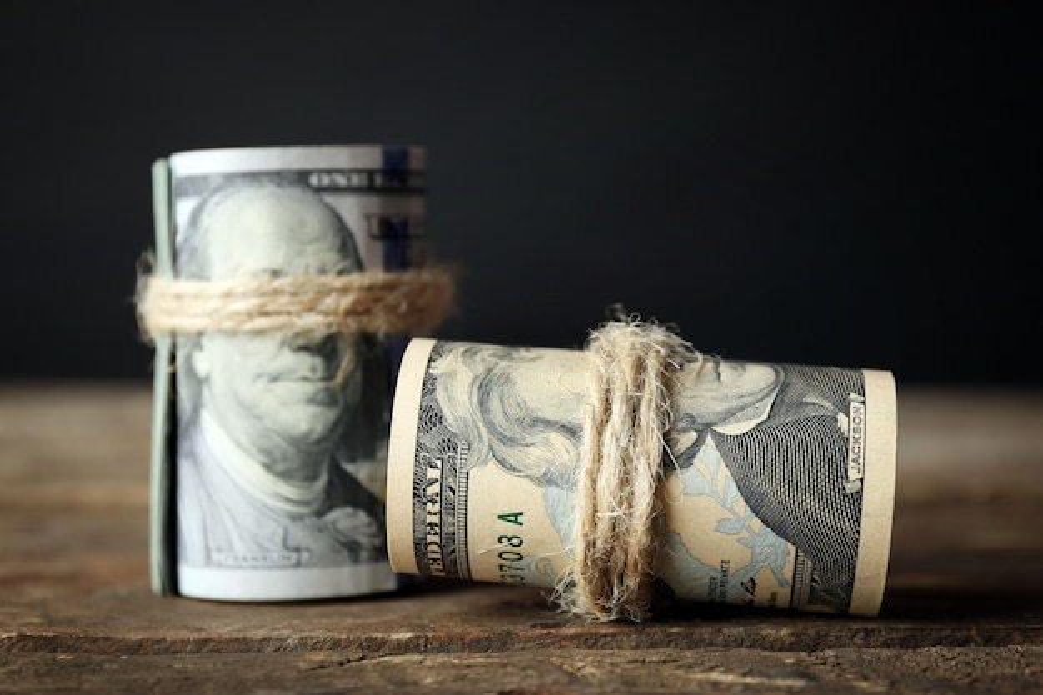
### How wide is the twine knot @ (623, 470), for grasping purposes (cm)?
1.1 cm

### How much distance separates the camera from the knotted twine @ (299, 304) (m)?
0.315 m

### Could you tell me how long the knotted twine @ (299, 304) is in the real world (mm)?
46 mm

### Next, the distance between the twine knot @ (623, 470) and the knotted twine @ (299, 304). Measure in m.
0.057 m

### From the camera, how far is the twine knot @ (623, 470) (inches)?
11.4 in

